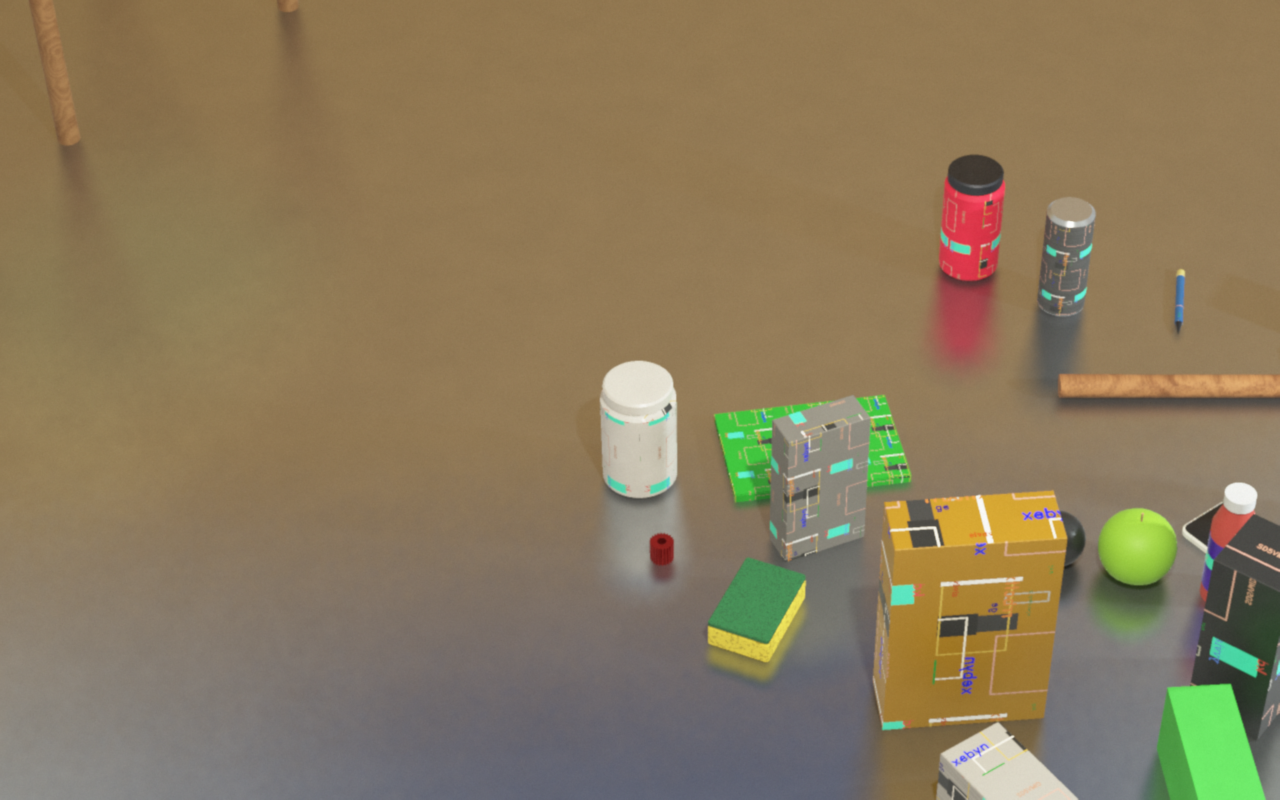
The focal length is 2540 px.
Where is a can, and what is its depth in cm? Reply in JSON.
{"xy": [1066, 256], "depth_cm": 280.0}
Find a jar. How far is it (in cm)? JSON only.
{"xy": [972, 217], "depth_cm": 284.4}
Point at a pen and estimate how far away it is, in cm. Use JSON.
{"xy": [1179, 299], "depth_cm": 286.7}
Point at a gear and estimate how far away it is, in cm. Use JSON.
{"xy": [661, 549], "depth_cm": 256.4}
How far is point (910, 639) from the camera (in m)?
2.329
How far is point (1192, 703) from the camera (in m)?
2.316
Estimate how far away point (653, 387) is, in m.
2.586
